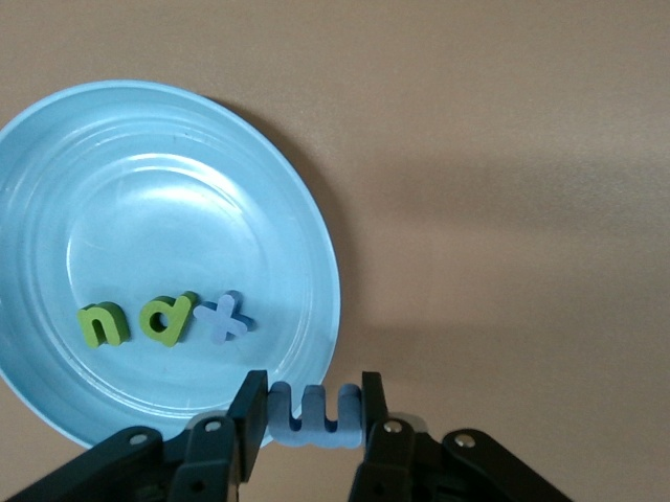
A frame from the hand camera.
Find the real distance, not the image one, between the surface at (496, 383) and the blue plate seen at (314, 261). 0.116 m
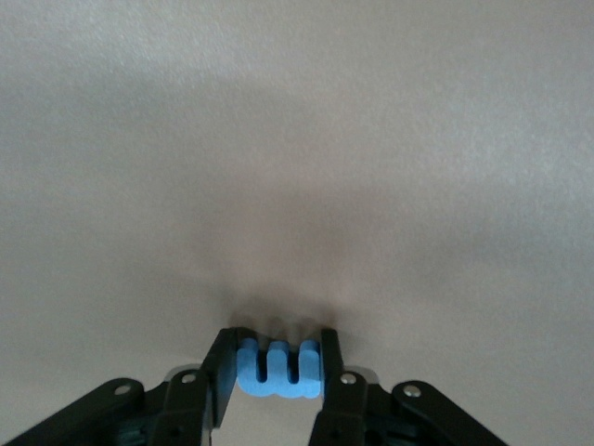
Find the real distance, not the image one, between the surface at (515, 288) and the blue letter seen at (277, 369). 0.102 m
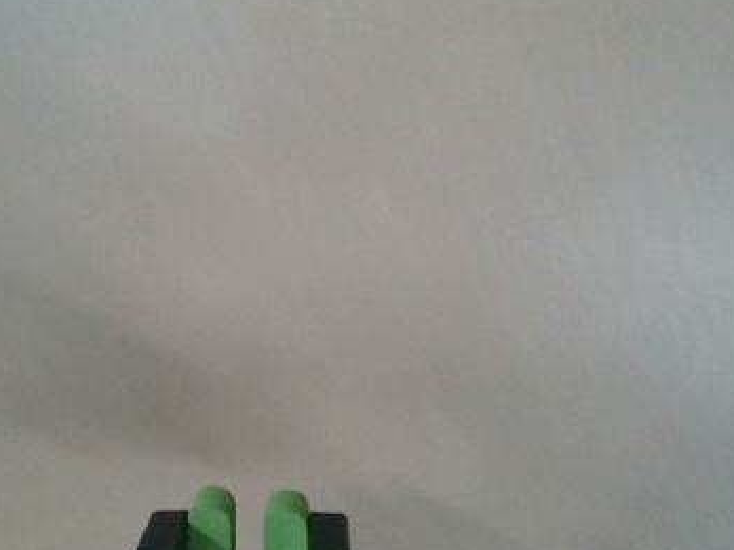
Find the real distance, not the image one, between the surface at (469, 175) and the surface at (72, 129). 0.099 m
